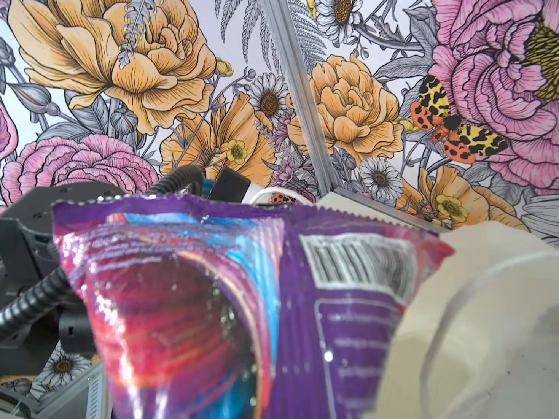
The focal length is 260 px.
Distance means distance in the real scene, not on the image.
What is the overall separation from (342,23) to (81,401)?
1.001 meters

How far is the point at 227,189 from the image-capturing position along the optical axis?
193 mm

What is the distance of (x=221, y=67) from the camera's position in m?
0.587

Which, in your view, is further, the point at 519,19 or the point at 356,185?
the point at 356,185

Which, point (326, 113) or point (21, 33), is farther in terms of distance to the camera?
point (326, 113)

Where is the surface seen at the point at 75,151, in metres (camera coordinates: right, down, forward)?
(-0.422, -0.111, 0.482)

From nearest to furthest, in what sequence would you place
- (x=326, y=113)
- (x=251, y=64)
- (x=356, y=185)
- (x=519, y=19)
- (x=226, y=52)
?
1. (x=519, y=19)
2. (x=226, y=52)
3. (x=251, y=64)
4. (x=326, y=113)
5. (x=356, y=185)

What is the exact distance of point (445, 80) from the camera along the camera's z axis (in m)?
0.435

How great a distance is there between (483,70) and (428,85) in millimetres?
76

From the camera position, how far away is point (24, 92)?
0.416 m

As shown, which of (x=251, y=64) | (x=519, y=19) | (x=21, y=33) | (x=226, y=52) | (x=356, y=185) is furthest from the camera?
(x=356, y=185)

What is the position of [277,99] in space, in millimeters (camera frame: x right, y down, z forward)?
(-10, -273, 689)

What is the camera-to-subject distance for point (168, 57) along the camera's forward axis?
52.3 centimetres

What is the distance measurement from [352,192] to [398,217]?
0.172 metres

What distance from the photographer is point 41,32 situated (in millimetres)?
408

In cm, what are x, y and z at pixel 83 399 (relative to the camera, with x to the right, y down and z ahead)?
(-49.4, 44.9, 57.6)

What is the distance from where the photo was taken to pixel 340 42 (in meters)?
0.545

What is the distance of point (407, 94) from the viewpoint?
497mm

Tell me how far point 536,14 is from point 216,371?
1.534 feet

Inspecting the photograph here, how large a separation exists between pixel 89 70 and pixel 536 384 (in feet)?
2.748

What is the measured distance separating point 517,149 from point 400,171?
21.4 centimetres

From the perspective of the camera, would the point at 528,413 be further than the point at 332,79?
No

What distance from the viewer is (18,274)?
0.450 ft
